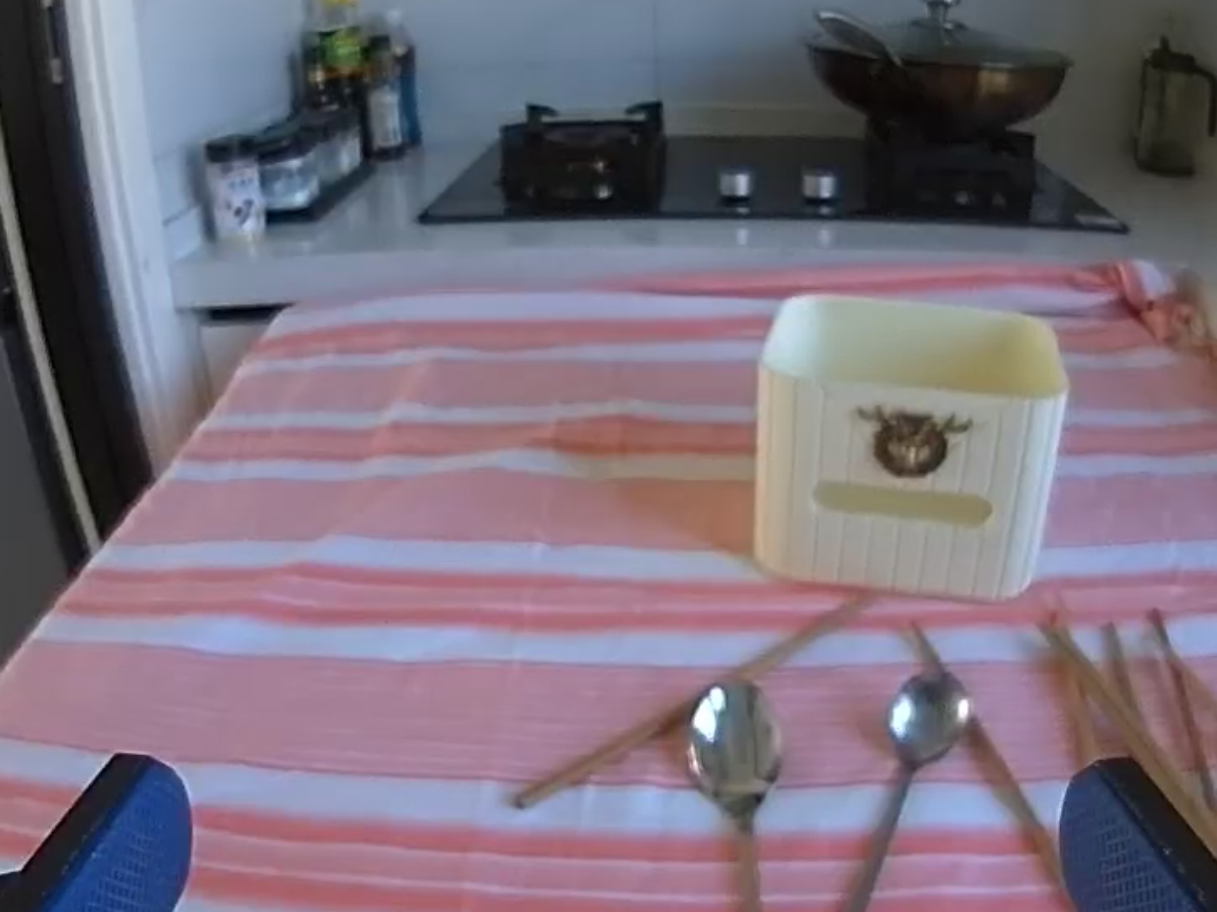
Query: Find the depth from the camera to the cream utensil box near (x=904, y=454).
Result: Roughly 510 millimeters.
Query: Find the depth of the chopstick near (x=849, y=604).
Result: Roughly 543 millimeters.
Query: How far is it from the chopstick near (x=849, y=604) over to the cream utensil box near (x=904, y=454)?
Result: Just about 89 millimeters.
